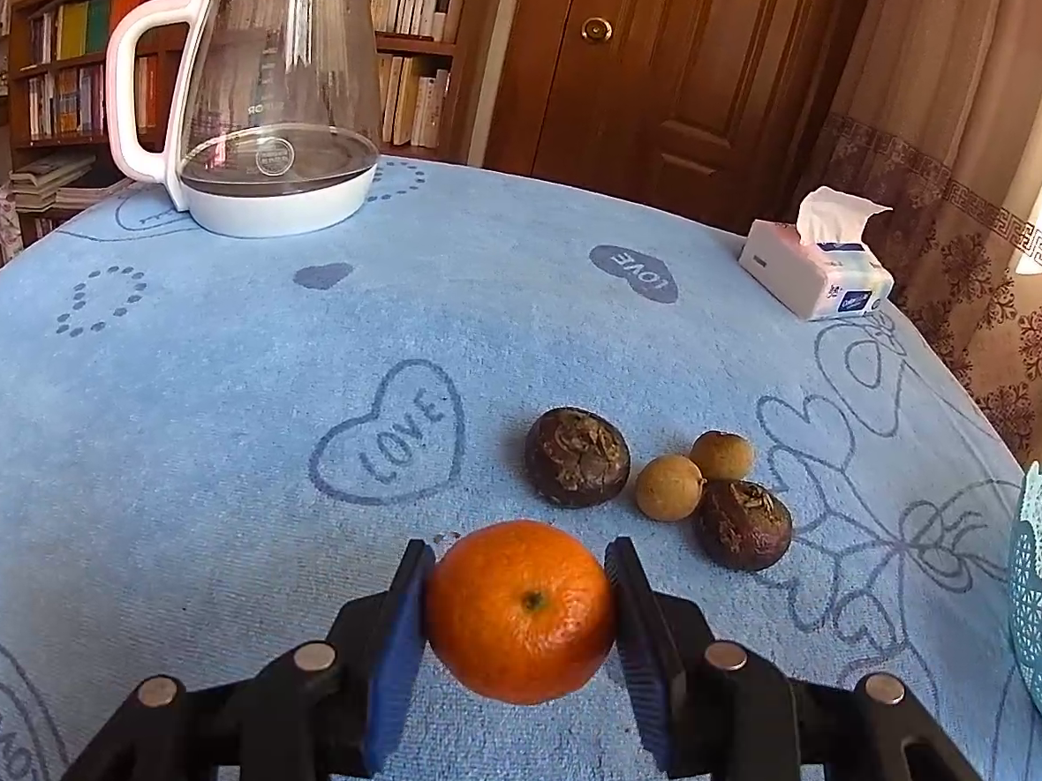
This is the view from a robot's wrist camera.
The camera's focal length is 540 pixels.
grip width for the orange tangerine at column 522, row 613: 1.5 in
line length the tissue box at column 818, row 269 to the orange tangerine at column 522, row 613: 15.2 in
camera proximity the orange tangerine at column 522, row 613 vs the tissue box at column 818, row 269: The orange tangerine
